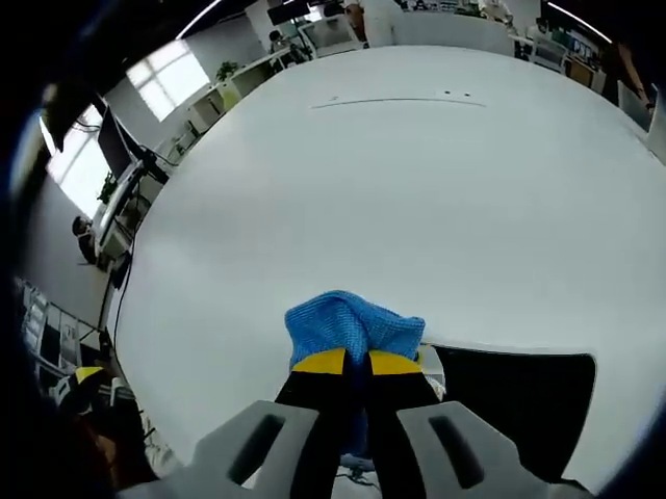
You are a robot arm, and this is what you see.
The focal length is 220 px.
- Say the depth of the cleaning cloth at (354,324). [inches]
- 4.1 inches
- Which of the spot at pixel (517,210) and the spot at pixel (441,344) is at the greater distance from the camera?
- the spot at pixel (517,210)
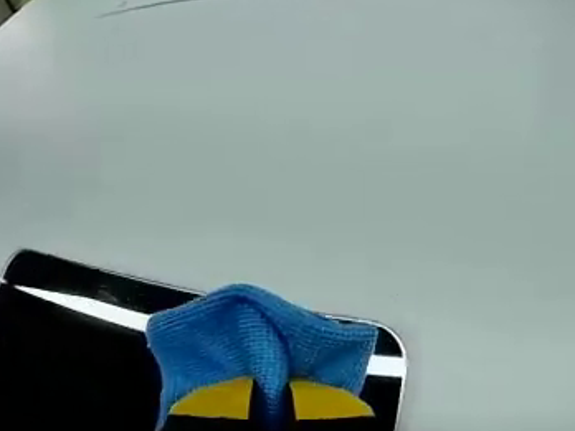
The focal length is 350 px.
- Say the depth of the cloth at (258,341). [inches]
- 4.2 inches
- Which of the spot at pixel (162,96) and the spot at pixel (156,220) is at the greater distance from the camera?
- the spot at pixel (162,96)
